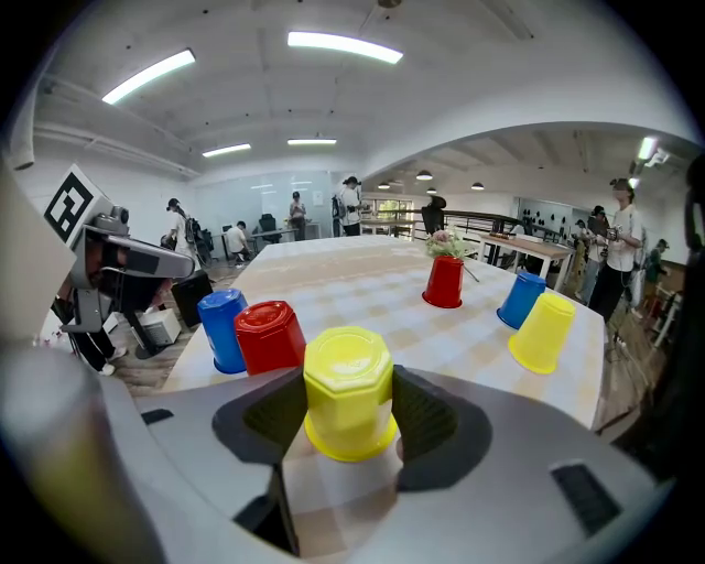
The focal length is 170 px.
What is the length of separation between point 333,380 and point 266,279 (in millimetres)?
402

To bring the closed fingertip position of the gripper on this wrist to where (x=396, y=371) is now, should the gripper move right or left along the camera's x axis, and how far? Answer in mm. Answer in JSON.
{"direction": "right", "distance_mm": 34}

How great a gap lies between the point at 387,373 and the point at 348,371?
23 mm

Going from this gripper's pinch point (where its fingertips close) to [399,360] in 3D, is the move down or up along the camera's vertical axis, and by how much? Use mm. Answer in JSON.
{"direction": "down", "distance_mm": 28}

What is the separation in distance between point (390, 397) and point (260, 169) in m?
5.454

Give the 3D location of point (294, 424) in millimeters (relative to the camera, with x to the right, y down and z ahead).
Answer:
(-35, 85, 82)

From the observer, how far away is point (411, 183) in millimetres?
4565

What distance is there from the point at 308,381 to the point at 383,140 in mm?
4809

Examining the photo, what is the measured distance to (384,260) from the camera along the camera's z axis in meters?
0.531

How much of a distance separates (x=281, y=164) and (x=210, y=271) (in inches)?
130.91

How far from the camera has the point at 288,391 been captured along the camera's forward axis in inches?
3.11

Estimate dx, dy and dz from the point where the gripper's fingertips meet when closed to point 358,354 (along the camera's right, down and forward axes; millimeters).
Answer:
(11, -12, -10)

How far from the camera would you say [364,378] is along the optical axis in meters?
0.083

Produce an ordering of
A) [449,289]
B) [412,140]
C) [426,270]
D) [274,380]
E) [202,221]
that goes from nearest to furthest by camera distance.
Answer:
[274,380]
[449,289]
[426,270]
[412,140]
[202,221]

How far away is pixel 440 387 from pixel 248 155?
18.602 ft

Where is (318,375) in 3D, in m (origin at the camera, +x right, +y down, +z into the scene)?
(-0.018, 0.050, 0.086)

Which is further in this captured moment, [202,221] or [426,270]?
[202,221]

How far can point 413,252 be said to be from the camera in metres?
0.624

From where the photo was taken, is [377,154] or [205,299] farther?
[377,154]

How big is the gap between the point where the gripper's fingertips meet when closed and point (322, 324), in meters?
0.132

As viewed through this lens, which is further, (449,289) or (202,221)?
(202,221)

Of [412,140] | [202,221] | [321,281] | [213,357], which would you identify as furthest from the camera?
[202,221]

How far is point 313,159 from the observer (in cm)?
393.8

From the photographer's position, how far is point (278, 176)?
3.882m

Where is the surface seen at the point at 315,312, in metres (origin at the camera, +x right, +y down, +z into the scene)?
(-0.058, 0.041, 0.263)

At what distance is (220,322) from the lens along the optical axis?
0.133m

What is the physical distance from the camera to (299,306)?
28.1 cm
